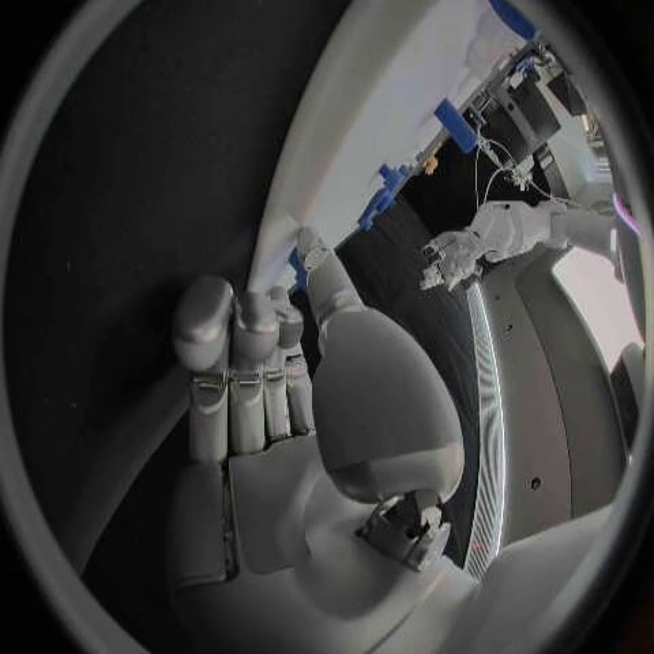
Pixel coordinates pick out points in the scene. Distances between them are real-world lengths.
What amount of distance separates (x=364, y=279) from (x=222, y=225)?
3.479ft

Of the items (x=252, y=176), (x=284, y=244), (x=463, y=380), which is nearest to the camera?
(x=252, y=176)

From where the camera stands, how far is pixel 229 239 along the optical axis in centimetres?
6.6

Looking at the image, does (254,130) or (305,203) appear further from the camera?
(305,203)

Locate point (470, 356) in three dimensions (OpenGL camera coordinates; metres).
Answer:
(1.539, -0.248, -1.522)

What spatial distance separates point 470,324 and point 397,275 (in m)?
1.41

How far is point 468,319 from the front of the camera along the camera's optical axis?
1830mm

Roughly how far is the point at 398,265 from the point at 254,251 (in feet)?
4.76

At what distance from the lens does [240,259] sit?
0.09 metres

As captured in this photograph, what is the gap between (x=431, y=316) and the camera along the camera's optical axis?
1.32 meters

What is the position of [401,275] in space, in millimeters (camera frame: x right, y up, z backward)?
(606, 307, -1304)

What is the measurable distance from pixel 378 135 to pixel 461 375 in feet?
5.73

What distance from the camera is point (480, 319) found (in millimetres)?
2000

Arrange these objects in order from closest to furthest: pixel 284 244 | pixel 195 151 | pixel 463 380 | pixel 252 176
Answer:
pixel 195 151
pixel 252 176
pixel 284 244
pixel 463 380

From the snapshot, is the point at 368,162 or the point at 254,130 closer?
the point at 254,130

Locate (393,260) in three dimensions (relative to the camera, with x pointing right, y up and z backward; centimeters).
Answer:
(55.1, 40.3, -132.2)

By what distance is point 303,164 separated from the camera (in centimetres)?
5.1

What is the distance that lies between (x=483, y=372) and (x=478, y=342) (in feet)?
1.28

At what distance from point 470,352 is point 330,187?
2.19 m

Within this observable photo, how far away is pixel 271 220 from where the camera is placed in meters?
0.07

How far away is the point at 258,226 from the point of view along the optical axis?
0.08m

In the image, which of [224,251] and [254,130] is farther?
[224,251]

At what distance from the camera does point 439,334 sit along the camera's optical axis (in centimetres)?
129.9
